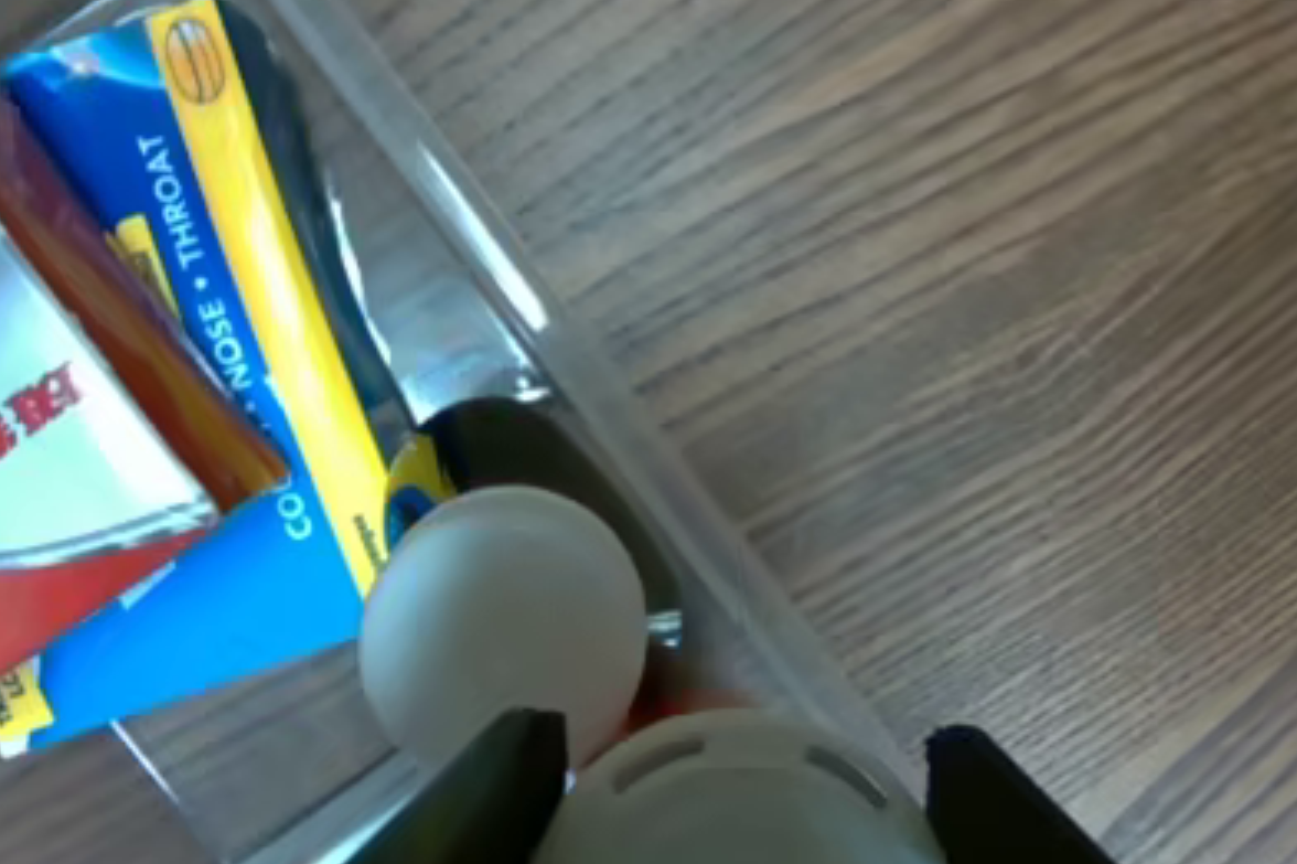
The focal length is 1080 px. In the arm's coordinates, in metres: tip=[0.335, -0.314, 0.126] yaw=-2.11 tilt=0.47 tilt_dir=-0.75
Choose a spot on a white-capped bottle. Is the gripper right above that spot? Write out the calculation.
White-capped bottle: at (716, 816)
Where the gripper would land: (728, 767)
Offset right in the image ≈ -0.003 m
Offset up in the image ≈ 0.005 m, ignoring height (the point only appears below the landing spot because of the viewpoint)
Image right, in the arm's axes = (cos(yaw), sin(yaw)) = (cos(-2.11), sin(-2.11)) = (-0.513, -0.858)
Image up, in the arm's axes = (-sin(yaw), cos(yaw)) = (0.858, -0.513)
Move = offset right × image right + offset up × image up = -0.003 × (-0.513, -0.858) + 0.005 × (0.858, -0.513) = (0.006, 0.000) m
Goal = tip + move = (0.335, -0.314) + (0.006, 0.000) = (0.341, -0.314) m
Distance to move = √(0.006² + 0.000²) = 0.006 m
Lined up (within 0.02 m)? 0.006 < 0.02, so yes
